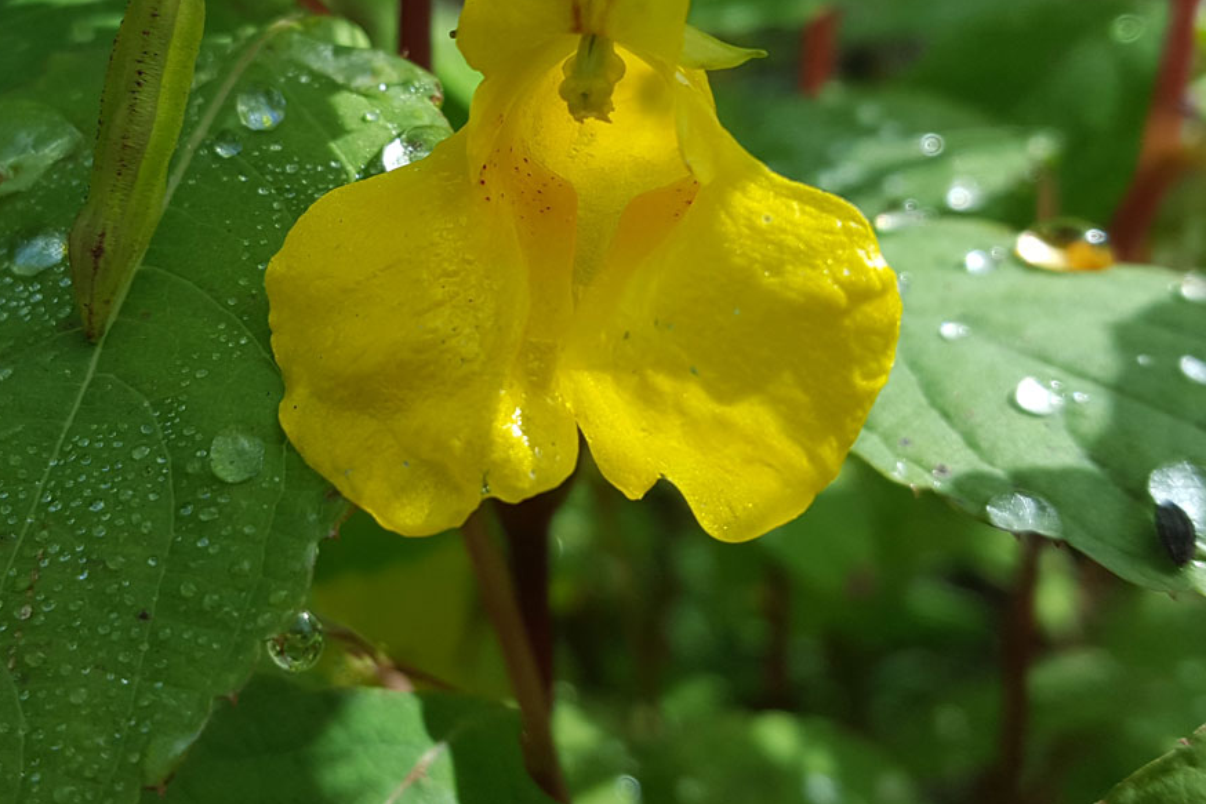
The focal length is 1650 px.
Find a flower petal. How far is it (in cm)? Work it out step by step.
Pixel: (733, 338)
Opposite edges: (701, 80), (705, 528)
Apparent span = sqrt((705 - 701)^2 + (528 - 80)^2) = 448 px
Actual span ≈ 2.1 cm
Distance = focal length * actual span / apparent span = 1650 * 2.1 / 448 = 7.7 cm
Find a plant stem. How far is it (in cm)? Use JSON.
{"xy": [1163, 104], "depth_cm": 13.3}
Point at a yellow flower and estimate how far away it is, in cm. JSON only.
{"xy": [581, 265], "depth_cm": 8.1}
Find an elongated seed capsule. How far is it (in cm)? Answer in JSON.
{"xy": [137, 130], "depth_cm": 7.6}
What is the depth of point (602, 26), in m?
0.078
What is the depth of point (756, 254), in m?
0.077
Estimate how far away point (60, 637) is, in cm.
6.9
